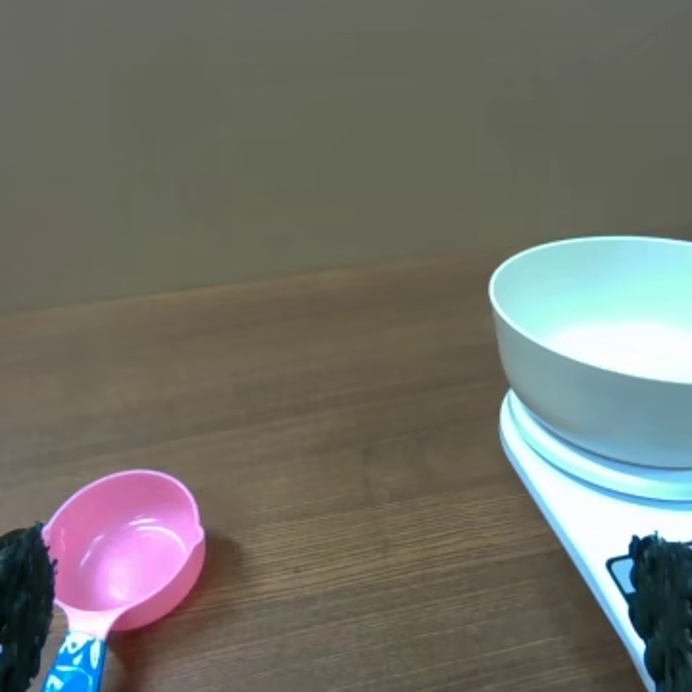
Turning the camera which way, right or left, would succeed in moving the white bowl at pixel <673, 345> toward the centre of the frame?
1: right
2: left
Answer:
1
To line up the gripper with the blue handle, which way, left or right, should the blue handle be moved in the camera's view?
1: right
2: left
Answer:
1
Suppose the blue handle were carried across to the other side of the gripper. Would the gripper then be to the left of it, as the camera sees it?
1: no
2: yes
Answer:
2
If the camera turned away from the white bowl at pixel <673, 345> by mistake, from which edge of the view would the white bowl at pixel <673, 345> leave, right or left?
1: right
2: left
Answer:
1
